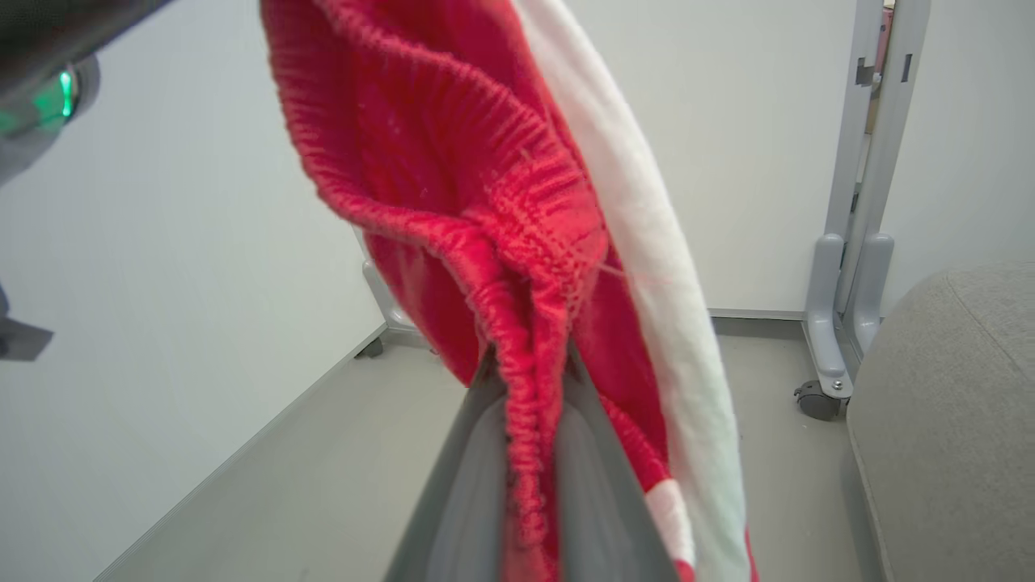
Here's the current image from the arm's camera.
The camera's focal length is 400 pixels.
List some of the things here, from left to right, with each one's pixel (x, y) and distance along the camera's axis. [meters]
1. white partition panel: [183, 264], 0.624 m
2. white partition panel: [739, 105], 0.610 m

